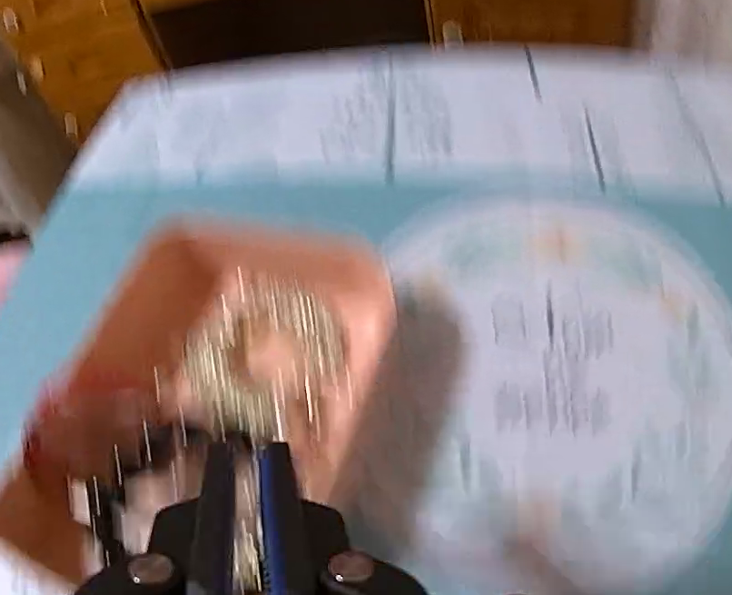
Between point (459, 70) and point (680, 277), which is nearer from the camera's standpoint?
point (680, 277)

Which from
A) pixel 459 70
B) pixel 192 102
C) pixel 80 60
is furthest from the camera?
pixel 80 60

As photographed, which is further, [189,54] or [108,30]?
[189,54]

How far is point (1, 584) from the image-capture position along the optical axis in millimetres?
200

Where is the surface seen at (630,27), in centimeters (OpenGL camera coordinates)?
(46.0, 43.4, -76.7)

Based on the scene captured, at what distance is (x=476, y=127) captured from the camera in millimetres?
338

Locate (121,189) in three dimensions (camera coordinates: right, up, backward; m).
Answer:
(-0.169, 0.078, -0.357)

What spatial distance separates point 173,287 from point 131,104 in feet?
0.819

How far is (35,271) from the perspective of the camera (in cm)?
32.5

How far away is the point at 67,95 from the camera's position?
1.002m

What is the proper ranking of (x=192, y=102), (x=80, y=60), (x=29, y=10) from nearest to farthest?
(x=192, y=102), (x=29, y=10), (x=80, y=60)

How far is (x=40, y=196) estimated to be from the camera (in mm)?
1150

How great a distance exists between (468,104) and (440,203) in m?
0.096

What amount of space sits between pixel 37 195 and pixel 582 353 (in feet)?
4.220

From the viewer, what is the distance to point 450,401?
236mm

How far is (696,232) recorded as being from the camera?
26.9 centimetres

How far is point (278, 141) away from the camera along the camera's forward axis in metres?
0.358

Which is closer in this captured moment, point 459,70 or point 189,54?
point 459,70

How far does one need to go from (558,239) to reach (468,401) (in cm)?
10.4

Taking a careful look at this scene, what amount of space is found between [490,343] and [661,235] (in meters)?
0.120

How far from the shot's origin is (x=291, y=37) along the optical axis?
3.108 feet

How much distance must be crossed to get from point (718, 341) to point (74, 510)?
30.7 cm

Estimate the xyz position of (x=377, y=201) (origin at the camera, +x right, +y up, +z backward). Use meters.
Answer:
(0.007, 0.054, -0.311)
